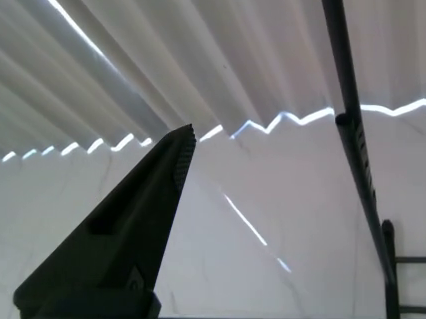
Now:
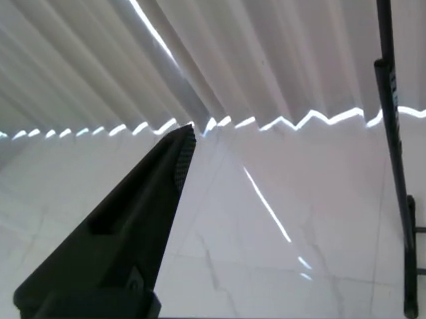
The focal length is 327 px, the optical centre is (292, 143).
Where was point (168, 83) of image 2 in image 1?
[117, 98]
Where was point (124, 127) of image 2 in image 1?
[77, 145]
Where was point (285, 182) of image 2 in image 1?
[255, 201]
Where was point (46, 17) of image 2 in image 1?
out of view
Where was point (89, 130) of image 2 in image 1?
[37, 151]
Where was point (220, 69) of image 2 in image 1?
[173, 80]
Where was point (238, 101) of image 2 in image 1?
[201, 111]
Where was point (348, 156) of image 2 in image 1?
[320, 168]
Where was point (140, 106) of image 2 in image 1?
[91, 122]
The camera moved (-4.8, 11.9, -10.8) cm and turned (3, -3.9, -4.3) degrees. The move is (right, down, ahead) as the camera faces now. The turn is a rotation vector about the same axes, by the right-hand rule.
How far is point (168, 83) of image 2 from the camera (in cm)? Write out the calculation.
In image 1: (117, 98)
Lens distortion: small
With the camera's turn undone = (117, 98) rotated by (-3, 3.9, 4.3) degrees = (149, 105)
Disparity in y = 105 − 83 = 22 px
Pixels from centre = 105 − 143 = -38 px
Depth = (focal length × move down − pixels from centre × move ahead) ÷ disparity = (327 × 11.9 − (-38) × (-10.8)) ÷ 22 = (3891.3 − 410.4) ÷ 22 = 3480.9 ÷ 22 = 158.2 cm
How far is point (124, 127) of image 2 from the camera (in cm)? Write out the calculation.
In image 1: (77, 145)
Lens distortion: small
With the camera's turn undone = (77, 145) rotated by (-3, 3.9, 4.3) degrees = (107, 147)
Disparity in y = 147 − 127 = 20 px
Pixels from centre = 147 − 143 = 4 px
Depth = (focal length × move down − pixels from centre × move ahead) ÷ disparity = (327 × 11.9 − 4 × (-10.8)) ÷ 20 = (3891.3 − (-43.2)) ÷ 20 = 3934.5 ÷ 20 = 196.7 cm
